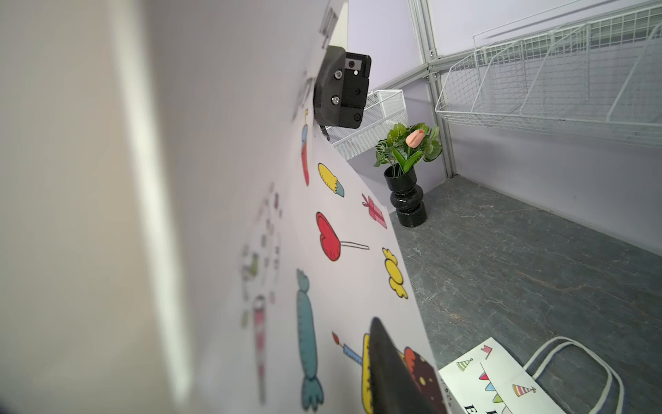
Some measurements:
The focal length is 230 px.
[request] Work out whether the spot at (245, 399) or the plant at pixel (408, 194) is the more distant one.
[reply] The plant at pixel (408, 194)
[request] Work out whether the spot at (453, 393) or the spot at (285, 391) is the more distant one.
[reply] The spot at (453, 393)
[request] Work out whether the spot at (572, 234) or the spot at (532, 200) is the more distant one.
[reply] The spot at (532, 200)
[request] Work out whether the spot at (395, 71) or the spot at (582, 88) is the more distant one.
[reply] The spot at (395, 71)
